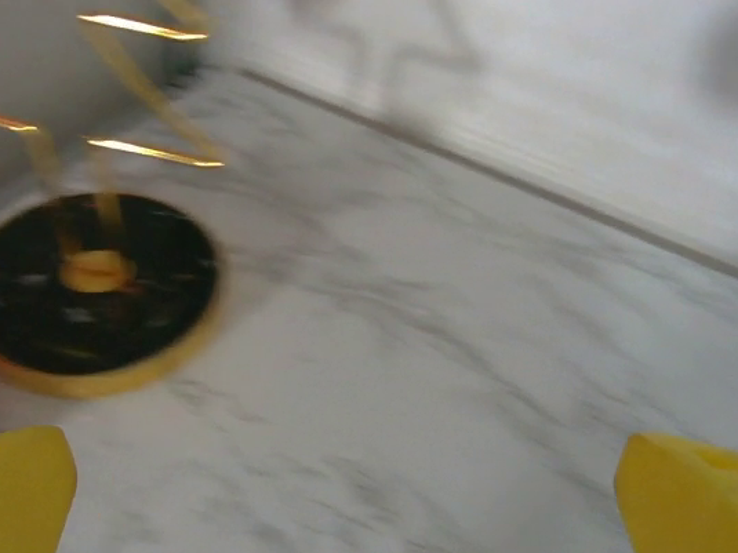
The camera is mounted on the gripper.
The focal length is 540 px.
### Can you see if the marble is left of the fingertips? (yes/no)
no

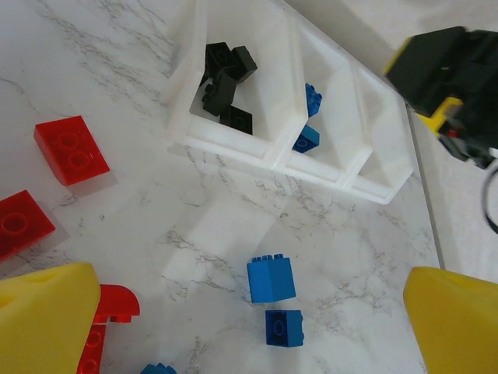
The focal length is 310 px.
### Can you see if the blue lego at <268, 273> is left of the fingertips? (yes/no)
no

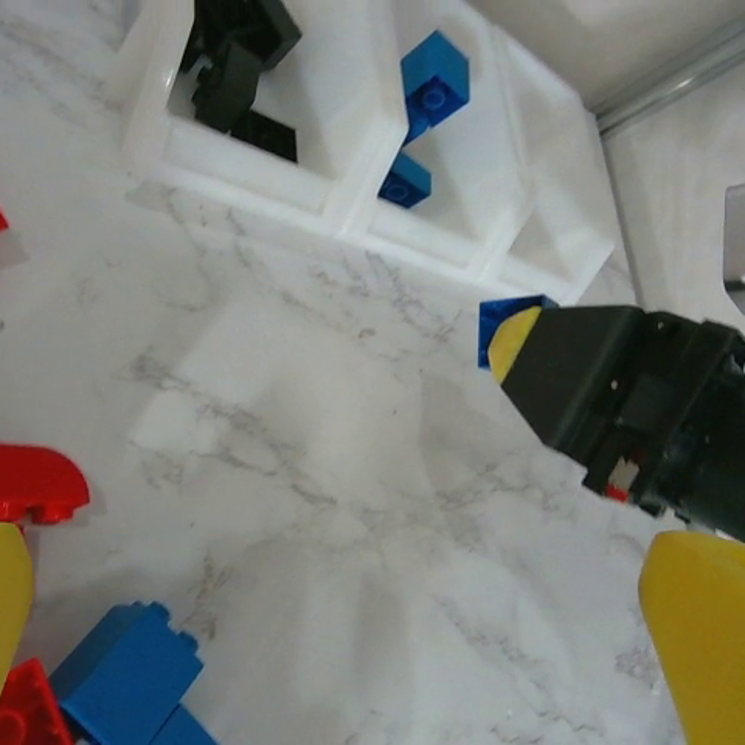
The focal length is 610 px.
### Can you see if the blue lego at <121, 682> is left of the fingertips? (yes/no)
yes

